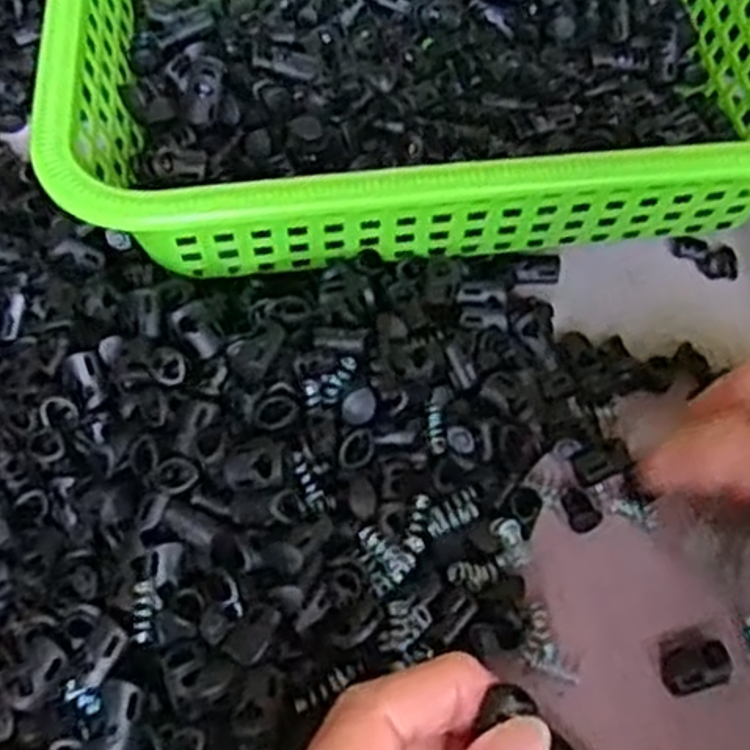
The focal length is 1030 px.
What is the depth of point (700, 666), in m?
0.311
